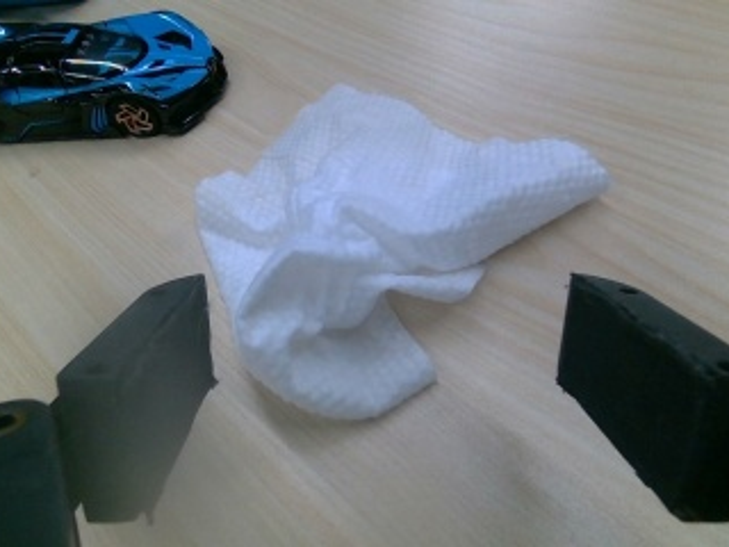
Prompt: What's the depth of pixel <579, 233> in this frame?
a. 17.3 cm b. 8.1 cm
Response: a. 17.3 cm

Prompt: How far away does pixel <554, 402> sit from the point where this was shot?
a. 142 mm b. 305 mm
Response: a. 142 mm

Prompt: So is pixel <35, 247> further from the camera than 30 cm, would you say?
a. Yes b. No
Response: b. No

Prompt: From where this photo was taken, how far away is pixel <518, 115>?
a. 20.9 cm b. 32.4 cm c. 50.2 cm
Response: a. 20.9 cm

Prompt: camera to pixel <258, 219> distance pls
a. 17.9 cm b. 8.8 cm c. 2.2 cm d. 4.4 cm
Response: a. 17.9 cm

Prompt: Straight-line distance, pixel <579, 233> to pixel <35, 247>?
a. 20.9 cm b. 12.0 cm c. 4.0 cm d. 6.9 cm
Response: a. 20.9 cm

